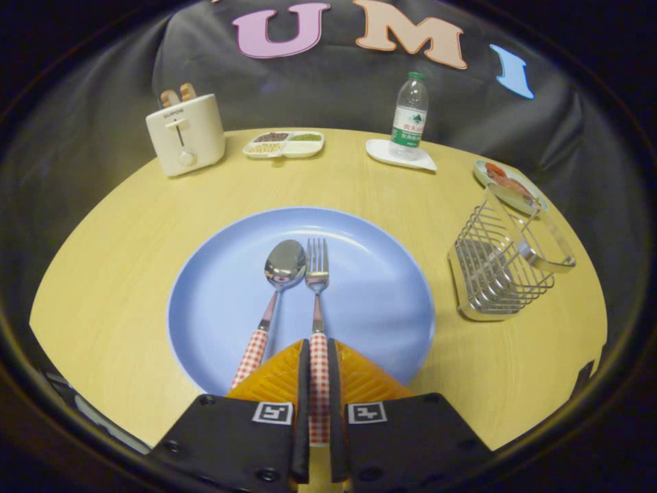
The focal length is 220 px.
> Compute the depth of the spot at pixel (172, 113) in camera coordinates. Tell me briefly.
23.3 cm from the camera.
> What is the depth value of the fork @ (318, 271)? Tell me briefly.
20.1 cm.
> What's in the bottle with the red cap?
The bottle's cap is actually green, and it seems to hold a clear liquid.
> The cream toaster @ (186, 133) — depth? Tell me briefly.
27.7 cm or so.
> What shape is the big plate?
The big plate is round.
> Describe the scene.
A gripper reaches over a light wooden table set with a large plate, a spoon and a fork. Around it are a toaster with bread, a divided dish of food, a bottle, a wire basket and another plate of food. Colourful letters hang on a dark cloth behind the table.
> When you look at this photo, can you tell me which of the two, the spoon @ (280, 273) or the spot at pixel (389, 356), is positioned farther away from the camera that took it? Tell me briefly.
the spoon @ (280, 273)
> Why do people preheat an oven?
Preheating gets the oven to the right temperature so food cooks evenly from the start.
